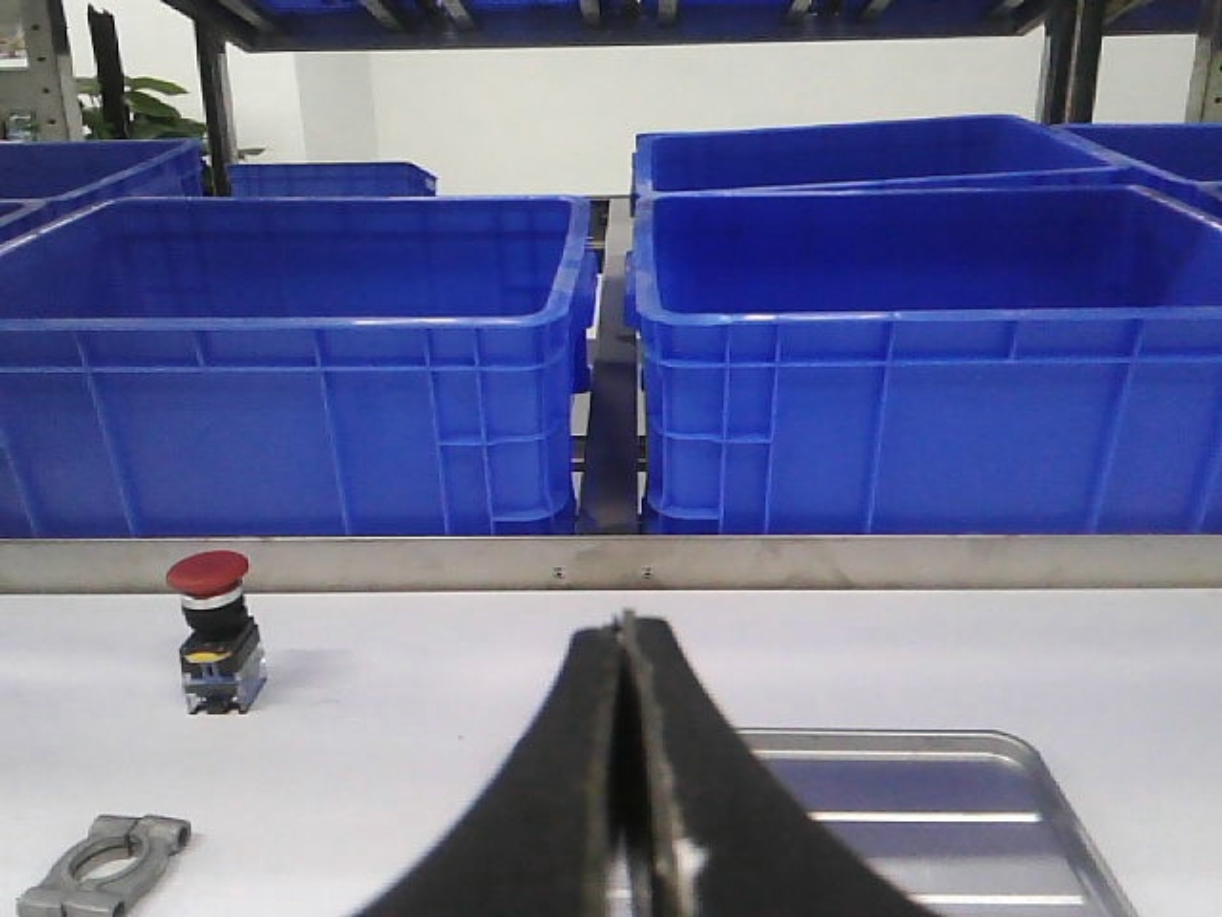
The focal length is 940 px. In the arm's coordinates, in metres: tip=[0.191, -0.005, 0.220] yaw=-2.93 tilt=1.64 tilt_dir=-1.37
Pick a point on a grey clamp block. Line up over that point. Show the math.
Grey clamp block: at (149, 839)
Going straight down, the gripper lands: below the image
Gap right in the image ≈ -0.199 m
Gap up in the image ≈ 0.216 m
Image right, in the arm's axes = (cos(yaw), sin(yaw)) = (cos(-2.93), sin(-2.93)) = (-0.978, -0.210)
Image up, in the arm's axes = (-sin(yaw), cos(yaw)) = (0.210, -0.978)
Move = gap right × image right + gap up × image up = -0.199 × (-0.978, -0.210) + 0.216 × (0.210, -0.978) = (0.240, -0.169) m
Goal = tip + move = (0.191, -0.005) + (0.240, -0.169) = (0.431, -0.174) m
Length of the move = √(0.240² + (-0.169)²) = 0.294 m
Lined up to begin with (within 0.02 m)? 0.294 ≥ 0.02, so no
